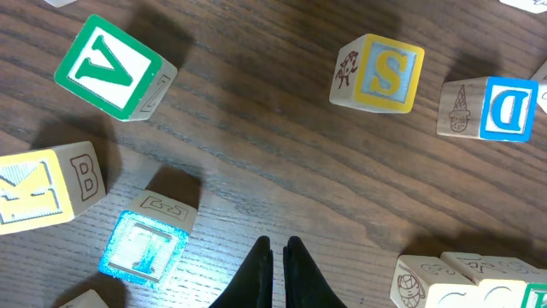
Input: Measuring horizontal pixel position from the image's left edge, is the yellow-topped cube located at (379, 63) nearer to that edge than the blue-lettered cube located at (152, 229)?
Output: No
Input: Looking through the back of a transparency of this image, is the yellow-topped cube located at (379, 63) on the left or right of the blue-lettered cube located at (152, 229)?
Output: Left
